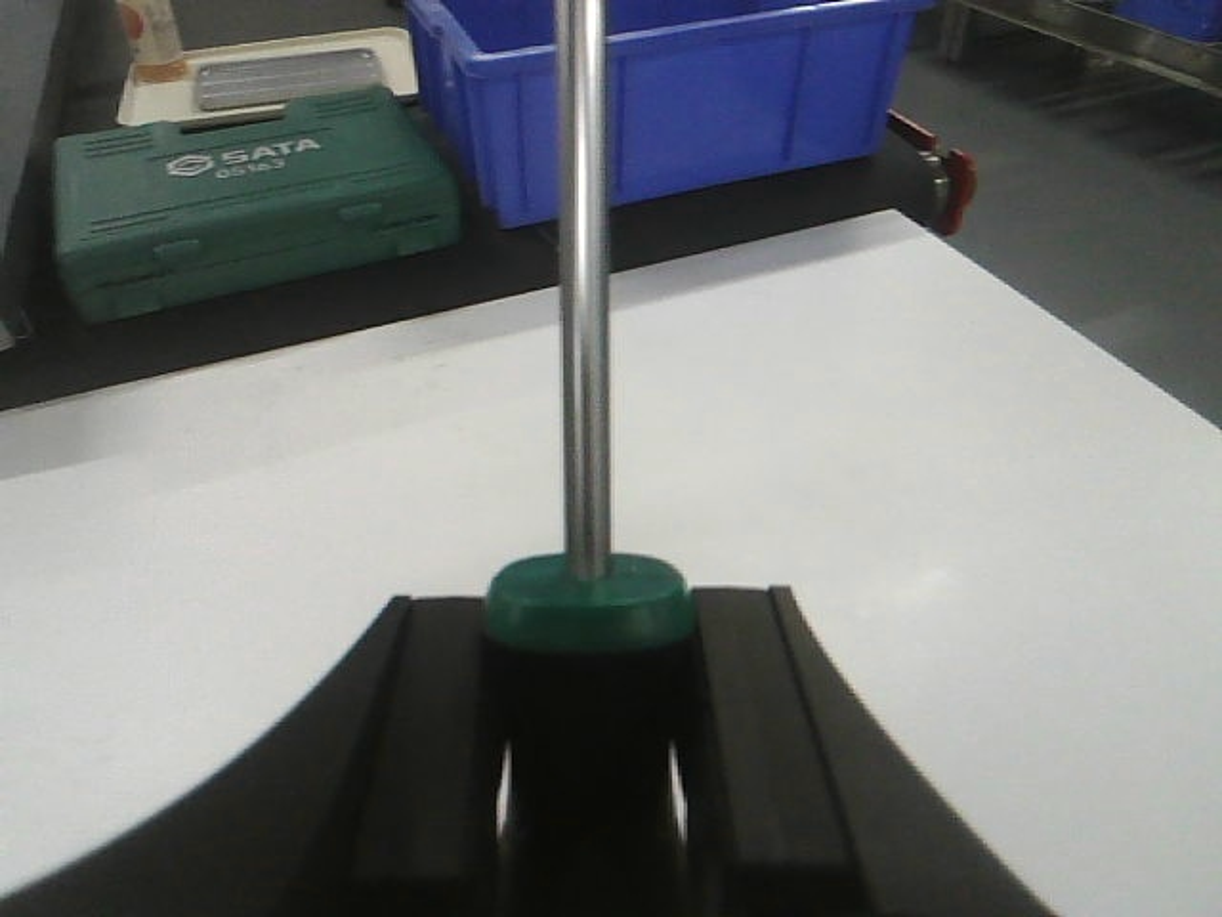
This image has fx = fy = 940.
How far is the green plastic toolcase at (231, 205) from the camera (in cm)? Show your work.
True size ≈ 33.3 cm
Edges: (57, 233), (445, 171)
Size in the image = sqrt((445 - 57)^2 + (233 - 171)^2) = 393 px
Distance = focal length * true size / size in the image = 940 * 33.3 / 393 = 79.6 cm
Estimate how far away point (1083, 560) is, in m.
0.641
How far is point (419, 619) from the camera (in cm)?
10.0
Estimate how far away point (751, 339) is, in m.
0.856
